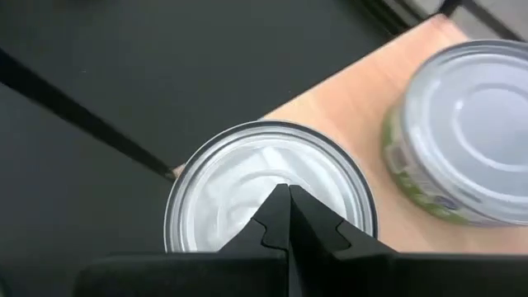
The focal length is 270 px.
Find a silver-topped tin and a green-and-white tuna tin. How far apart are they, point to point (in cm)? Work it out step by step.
Silver-topped tin: pixel (265, 153), depth ≈ 11.5 cm
Green-and-white tuna tin: pixel (455, 129), depth ≈ 10.8 cm
Offset across the image ≈ 7.8 cm
Depth offset = 11.5 − 10.8 = 0.7 cm
Distance = √(offset across the image² + depth offset²) = √(7.8² + 0.7²) = 7.8 cm
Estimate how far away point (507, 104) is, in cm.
11.0
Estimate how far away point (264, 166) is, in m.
0.114
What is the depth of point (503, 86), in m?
0.113
